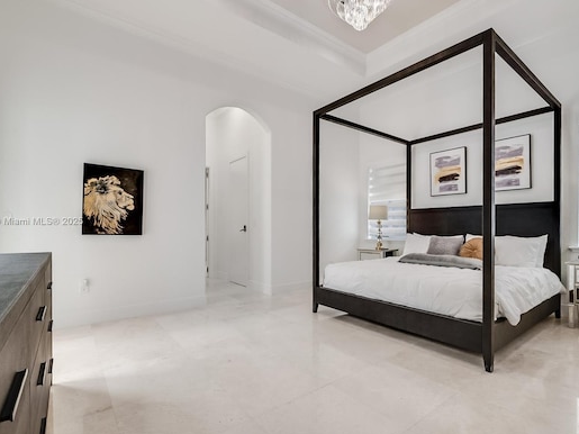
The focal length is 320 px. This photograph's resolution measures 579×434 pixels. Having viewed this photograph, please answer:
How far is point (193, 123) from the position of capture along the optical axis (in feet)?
13.2

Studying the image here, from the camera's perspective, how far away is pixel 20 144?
3.02 meters

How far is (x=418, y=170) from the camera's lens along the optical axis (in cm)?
496

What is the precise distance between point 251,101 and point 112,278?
2850 mm

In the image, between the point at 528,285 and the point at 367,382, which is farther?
the point at 528,285

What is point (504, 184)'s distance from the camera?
4001 mm

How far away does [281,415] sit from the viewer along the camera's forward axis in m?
1.72

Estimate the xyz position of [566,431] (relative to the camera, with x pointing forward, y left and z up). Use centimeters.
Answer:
(155, -138, -107)

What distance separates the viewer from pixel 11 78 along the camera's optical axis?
2989mm

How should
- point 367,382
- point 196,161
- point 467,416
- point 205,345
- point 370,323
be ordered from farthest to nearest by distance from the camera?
1. point 196,161
2. point 370,323
3. point 205,345
4. point 367,382
5. point 467,416

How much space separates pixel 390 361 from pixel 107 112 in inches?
141

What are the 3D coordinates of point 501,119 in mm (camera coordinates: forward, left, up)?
(3795, -2544, 1159)

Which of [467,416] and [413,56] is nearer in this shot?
[467,416]

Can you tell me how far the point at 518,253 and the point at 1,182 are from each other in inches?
201

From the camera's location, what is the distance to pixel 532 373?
214 centimetres

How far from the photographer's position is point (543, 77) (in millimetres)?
3737

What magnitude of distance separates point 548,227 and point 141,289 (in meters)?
4.61

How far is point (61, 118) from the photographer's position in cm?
321

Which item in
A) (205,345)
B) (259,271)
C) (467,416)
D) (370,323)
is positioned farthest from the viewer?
(259,271)

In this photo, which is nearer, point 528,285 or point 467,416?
point 467,416

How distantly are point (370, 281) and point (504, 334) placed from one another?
114 cm

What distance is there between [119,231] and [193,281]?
1.04 metres

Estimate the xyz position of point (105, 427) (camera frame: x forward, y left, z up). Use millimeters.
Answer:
(1652, 933, -1072)
